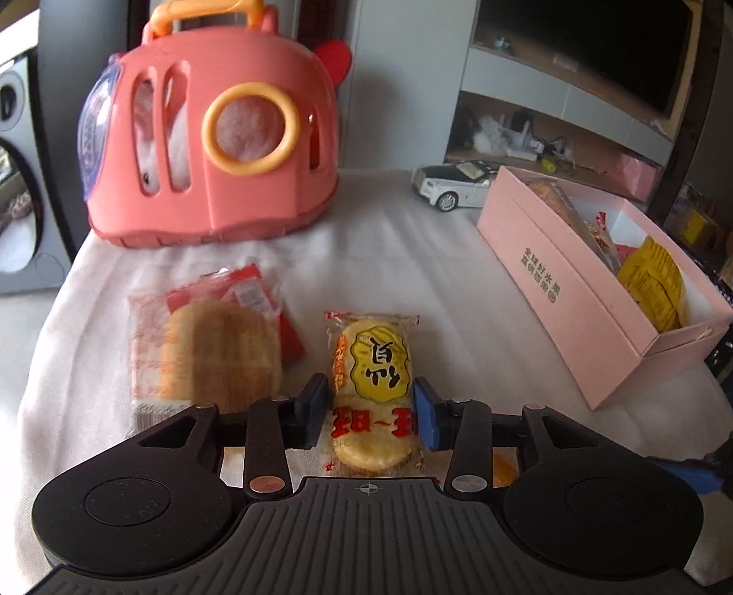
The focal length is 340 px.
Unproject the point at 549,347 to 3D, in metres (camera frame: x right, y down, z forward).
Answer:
(0.120, 0.030, 0.203)

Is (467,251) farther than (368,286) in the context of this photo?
Yes

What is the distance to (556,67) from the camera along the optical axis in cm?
121.4

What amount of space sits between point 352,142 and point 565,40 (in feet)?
4.035

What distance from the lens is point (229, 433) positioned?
0.281ft

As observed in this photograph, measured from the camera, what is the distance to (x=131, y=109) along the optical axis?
0.146 m

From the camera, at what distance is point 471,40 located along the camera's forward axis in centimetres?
98.8

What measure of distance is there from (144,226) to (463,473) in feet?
0.766

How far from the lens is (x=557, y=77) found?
1137mm

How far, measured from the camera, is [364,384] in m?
0.129

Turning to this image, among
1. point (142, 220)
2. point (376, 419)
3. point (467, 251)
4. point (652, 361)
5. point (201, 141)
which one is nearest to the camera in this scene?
point (376, 419)

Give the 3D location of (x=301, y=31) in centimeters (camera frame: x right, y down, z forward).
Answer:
(-27.5, -113.3, 108.3)

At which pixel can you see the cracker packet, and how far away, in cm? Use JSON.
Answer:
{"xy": [374, 389], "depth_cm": 12.8}

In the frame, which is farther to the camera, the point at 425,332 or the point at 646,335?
the point at 425,332

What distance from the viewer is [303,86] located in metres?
0.182

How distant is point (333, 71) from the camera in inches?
31.08

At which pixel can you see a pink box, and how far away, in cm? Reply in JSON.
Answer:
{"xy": [563, 293], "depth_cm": 19.6}

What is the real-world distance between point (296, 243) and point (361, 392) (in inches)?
5.73

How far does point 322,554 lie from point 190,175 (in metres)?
0.209
